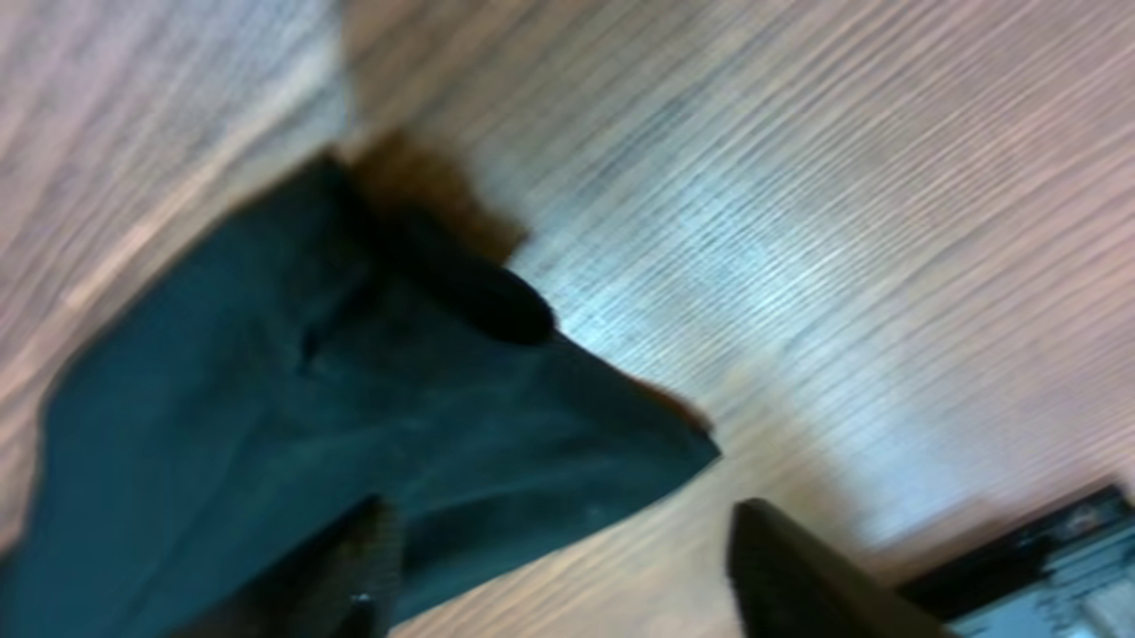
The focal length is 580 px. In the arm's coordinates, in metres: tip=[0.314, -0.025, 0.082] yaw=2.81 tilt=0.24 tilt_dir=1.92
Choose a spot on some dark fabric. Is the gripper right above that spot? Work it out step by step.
Dark fabric: pixel (302, 383)
Where the gripper would land: (516, 261)
Offset right in the image ≈ -0.065 m
Offset up in the image ≈ -0.032 m
Image right, in the arm's axes = (cos(yaw), sin(yaw)) = (cos(2.81), sin(2.81)) = (-0.946, 0.326)
Image up, in the arm's axes = (-sin(yaw), cos(yaw)) = (-0.326, -0.946)
Move = offset right × image right + offset up × image up = -0.065 × (-0.946, 0.326) + (-0.032) × (-0.326, -0.946) = (0.072, 0.009) m
Goal = tip + move = (0.314, -0.025) + (0.072, 0.009) = (0.386, -0.016) m
Distance to move = √(0.072² + 0.009²) = 0.073 m
Lined up (within 0.02 m)? 0.073 ≥ 0.02, so no
